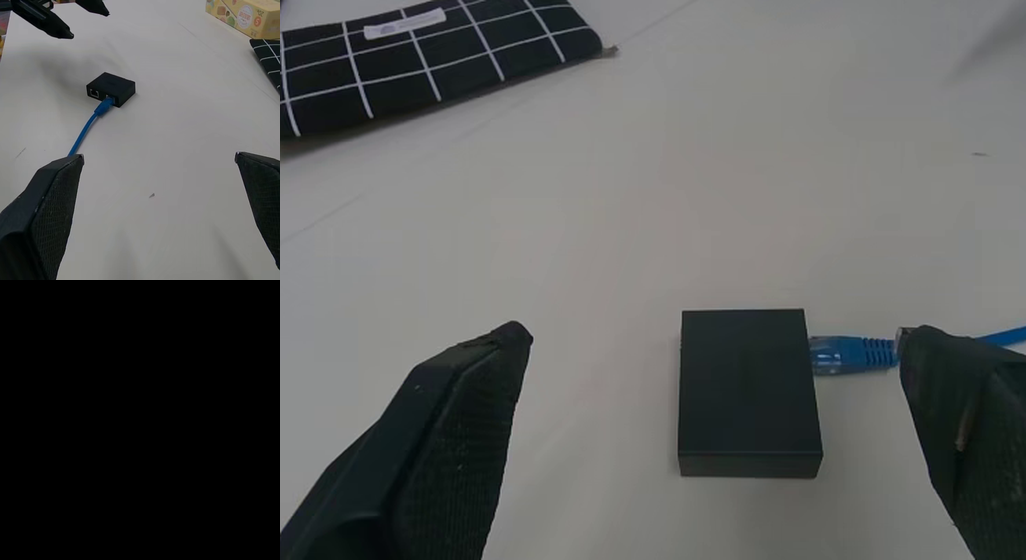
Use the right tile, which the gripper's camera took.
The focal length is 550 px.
- Planning a pinch grasp on the small matte black box near (751, 392): how wide is it (inches)?
= 1.7
- How far off is the small matte black box near (751, 392) from whoever took this picture (inches)?
= 6.9
